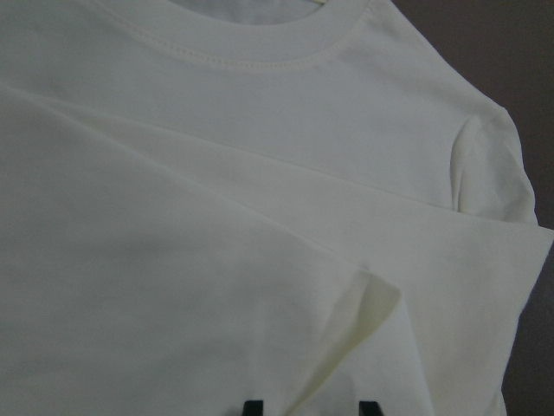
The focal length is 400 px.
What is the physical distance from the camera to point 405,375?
0.173 m

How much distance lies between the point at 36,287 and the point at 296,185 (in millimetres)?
113

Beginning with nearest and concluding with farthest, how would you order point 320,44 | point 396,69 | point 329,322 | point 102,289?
1. point 102,289
2. point 329,322
3. point 320,44
4. point 396,69

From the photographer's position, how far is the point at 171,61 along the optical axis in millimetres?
179

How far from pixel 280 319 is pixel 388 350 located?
0.162 ft

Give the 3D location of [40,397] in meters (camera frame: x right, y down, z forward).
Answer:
(-0.078, 0.062, 0.130)

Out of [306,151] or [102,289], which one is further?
[306,151]

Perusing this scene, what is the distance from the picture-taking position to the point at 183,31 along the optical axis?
185 mm

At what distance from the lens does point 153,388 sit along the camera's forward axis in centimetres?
14.5

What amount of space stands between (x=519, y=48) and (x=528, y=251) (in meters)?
0.170

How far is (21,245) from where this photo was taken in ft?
0.451

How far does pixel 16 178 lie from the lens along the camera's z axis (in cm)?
14.1

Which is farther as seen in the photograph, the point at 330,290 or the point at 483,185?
the point at 483,185

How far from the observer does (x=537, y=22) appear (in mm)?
324

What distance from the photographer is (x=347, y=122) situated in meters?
0.214

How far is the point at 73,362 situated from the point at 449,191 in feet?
0.680

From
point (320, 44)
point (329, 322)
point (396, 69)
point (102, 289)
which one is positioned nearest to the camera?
point (102, 289)

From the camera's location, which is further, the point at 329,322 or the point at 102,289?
the point at 329,322

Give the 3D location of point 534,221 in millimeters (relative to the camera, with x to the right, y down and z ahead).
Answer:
(162, 9, 252)

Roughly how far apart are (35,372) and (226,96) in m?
0.132

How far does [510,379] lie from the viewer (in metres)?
0.227

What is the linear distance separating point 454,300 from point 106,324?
16.8cm

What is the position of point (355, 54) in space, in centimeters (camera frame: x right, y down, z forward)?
(4.4, -8.6, 22.7)
